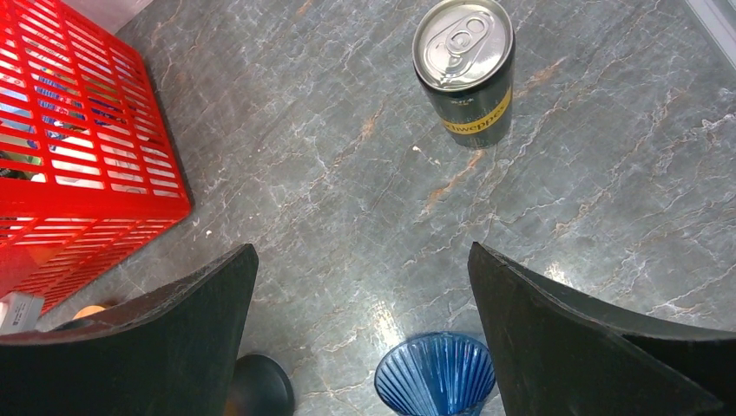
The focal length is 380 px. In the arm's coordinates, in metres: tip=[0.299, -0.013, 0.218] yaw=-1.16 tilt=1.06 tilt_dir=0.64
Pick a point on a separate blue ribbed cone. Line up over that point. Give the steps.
Separate blue ribbed cone: at (436, 379)
Going straight down, the gripper lands at: (452, 254)
Error right in the picture ~ -0.015 m
Error up in the picture ~ -0.104 m
Picture right, in the arm's axes = (cos(yaw), sin(yaw)) = (cos(-1.16), sin(-1.16)) = (0.399, -0.917)
Picture up, in the arm's axes = (-sin(yaw), cos(yaw)) = (0.917, 0.399)
Move = error right * picture right + error up * picture up = -0.015 * (0.399, -0.917) + (-0.104) * (0.917, 0.399) = (-0.101, -0.028) m
Goal = tip + move = (0.299, -0.013) + (-0.101, -0.028) = (0.198, -0.041) m
Distance to move = sqrt((-0.101)**2 + (-0.028)**2) = 0.105 m
Lined up already (within 0.02 m)? 0.105 >= 0.02, so no
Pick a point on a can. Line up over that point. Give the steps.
Can: at (463, 47)
Going straight down, the gripper lands at: (452, 254)
Error right in the picture ~ 0.037 m
Error up in the picture ~ 0.110 m
Picture right, in the arm's axes = (cos(yaw), sin(yaw)) = (cos(-1.16), sin(-1.16)) = (0.399, -0.917)
Picture up, in the arm's axes = (-sin(yaw), cos(yaw)) = (0.917, 0.399)
Move = error right * picture right + error up * picture up = 0.037 * (0.399, -0.917) + 0.110 * (0.917, 0.399) = (0.116, 0.010) m
Goal = tip + move = (0.299, -0.013) + (0.116, 0.010) = (0.415, -0.003) m
Distance to move = sqrt(0.116**2 + 0.010**2) = 0.116 m
Lined up already (within 0.02 m)? 0.116 >= 0.02, so no
